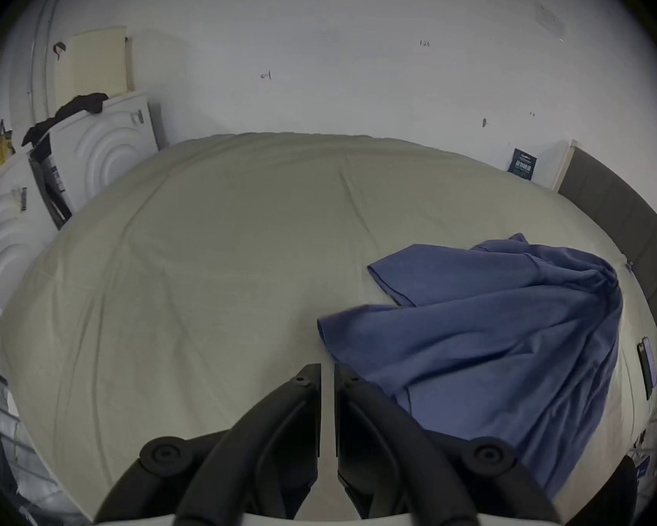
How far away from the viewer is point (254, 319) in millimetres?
199

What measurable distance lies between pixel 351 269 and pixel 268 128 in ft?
3.045

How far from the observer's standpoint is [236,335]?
0.186 metres

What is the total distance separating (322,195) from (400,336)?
0.274 meters

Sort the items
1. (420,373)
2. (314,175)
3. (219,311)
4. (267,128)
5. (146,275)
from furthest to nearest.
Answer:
(267,128) → (314,175) → (146,275) → (219,311) → (420,373)

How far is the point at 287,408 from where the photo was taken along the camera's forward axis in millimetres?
65

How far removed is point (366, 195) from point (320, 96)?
70.2 centimetres

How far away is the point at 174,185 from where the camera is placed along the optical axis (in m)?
0.417

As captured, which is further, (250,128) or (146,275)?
(250,128)

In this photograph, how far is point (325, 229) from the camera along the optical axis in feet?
0.986

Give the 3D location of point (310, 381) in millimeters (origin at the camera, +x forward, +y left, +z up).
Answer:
(85, 8, -51)

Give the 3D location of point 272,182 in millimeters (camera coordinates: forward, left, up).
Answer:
(406, 108, 158)

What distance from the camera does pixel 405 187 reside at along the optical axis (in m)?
0.419

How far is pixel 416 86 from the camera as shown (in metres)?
0.678

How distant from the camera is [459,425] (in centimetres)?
12.2

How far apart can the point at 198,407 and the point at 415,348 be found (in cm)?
19.2

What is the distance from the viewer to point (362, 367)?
6.44 inches

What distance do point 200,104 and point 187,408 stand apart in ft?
4.006

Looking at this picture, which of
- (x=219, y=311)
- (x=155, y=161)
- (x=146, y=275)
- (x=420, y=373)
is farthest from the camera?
(x=155, y=161)

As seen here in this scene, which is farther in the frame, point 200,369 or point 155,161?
point 155,161

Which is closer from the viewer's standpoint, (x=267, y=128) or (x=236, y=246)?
(x=236, y=246)

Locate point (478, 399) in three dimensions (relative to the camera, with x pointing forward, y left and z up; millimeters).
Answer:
(134, -128, -115)

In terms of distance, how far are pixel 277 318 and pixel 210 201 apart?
28.0cm
